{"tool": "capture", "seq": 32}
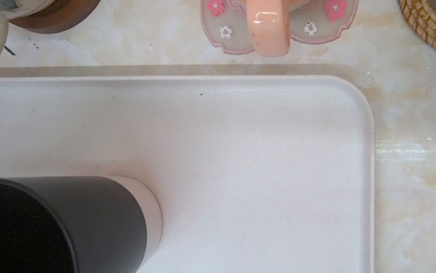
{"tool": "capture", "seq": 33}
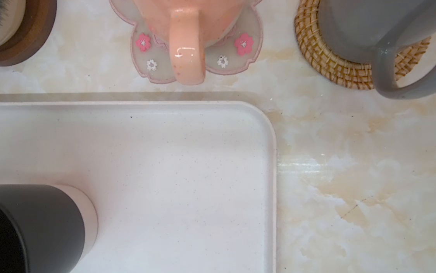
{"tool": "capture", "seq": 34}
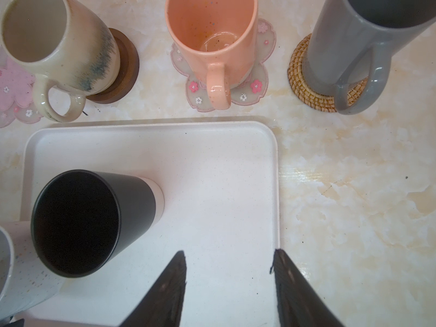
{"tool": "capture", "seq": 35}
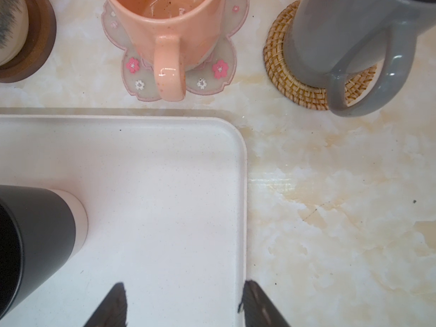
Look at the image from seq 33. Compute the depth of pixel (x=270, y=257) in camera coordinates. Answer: 216 mm
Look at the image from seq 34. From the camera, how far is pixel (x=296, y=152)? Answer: 238 mm
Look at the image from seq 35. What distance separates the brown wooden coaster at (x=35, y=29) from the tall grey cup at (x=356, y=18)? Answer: 282 mm
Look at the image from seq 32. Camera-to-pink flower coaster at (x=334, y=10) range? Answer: 215 mm
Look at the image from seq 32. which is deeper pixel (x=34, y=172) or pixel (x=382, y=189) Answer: pixel (x=34, y=172)
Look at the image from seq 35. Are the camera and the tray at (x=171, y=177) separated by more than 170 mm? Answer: yes
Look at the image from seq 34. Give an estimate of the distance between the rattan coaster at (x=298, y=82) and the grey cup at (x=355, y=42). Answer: 99 mm
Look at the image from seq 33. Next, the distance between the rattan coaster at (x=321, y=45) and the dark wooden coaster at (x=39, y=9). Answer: 254 mm
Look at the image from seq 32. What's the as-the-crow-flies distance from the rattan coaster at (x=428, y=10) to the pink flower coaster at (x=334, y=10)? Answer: 65 mm
